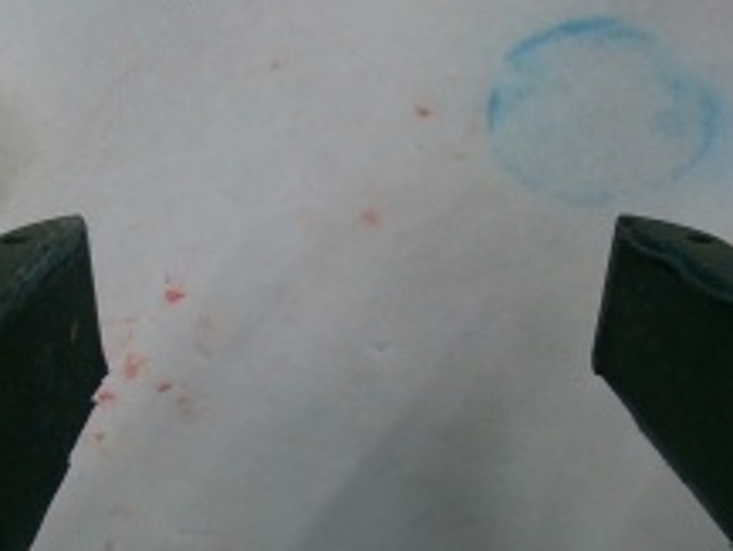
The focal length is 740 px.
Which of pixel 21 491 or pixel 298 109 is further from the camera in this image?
pixel 298 109

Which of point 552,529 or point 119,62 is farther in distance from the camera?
point 119,62

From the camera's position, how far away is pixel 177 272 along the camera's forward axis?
0.161 m

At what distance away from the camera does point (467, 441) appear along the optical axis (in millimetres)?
132

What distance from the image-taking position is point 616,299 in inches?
3.99

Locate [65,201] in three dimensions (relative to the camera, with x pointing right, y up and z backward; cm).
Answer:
(-7.4, 1.8, -17.7)

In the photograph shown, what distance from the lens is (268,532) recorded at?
0.427ft

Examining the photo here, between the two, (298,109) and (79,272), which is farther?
(298,109)

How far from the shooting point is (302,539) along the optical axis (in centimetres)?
12.9

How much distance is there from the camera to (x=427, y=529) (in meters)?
0.126

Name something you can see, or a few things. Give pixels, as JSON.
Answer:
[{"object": "blue ring", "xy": [602, 109]}]

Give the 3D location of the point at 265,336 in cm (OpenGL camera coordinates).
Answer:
(-2.1, -1.3, -14.9)

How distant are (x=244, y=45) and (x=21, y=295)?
0.123 meters

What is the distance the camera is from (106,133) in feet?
0.606

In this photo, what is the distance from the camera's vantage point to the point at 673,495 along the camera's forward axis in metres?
0.122

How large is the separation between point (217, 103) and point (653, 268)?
0.122 m

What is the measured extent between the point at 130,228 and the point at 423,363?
7.7 cm

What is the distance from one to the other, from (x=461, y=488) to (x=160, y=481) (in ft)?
0.188
